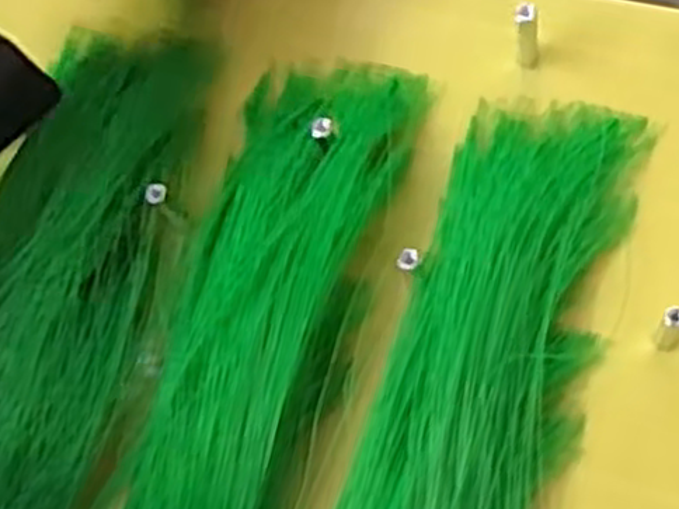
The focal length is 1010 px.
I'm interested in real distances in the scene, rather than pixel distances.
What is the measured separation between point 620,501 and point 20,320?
0.697 feet

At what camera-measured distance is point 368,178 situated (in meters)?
0.351

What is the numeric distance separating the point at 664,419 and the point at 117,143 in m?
0.215

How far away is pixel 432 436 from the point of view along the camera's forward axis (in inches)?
12.40

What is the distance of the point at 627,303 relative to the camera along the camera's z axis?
0.348 m

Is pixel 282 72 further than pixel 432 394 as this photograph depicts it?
Yes

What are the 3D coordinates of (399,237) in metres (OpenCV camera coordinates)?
(0.021, -0.005, 0.353)

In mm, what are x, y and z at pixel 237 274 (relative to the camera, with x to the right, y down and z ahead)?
(-34, 8, 345)

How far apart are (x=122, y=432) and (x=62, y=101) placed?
120 mm

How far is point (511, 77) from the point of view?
1.254 feet

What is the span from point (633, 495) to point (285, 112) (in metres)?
0.188

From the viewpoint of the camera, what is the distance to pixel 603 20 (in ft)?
1.249

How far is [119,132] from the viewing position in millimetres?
373

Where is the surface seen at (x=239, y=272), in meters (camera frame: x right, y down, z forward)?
(-0.033, 0.007, 0.345)

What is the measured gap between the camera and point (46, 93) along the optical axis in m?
0.368

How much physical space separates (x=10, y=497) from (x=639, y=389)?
0.719ft

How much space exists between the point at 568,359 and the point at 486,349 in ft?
0.128

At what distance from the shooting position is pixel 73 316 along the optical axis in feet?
1.165

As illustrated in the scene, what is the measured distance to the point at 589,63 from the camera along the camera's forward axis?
1.244 ft
